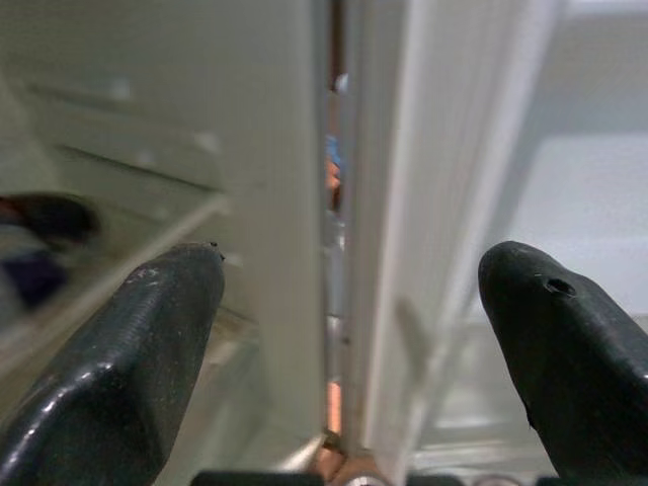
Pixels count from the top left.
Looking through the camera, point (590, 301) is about 2.7 inches away.
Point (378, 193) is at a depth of 11.5 inches.
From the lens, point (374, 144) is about 10.5 inches away.
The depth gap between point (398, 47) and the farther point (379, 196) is 2.8 inches.
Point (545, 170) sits 10.8 inches from the camera.
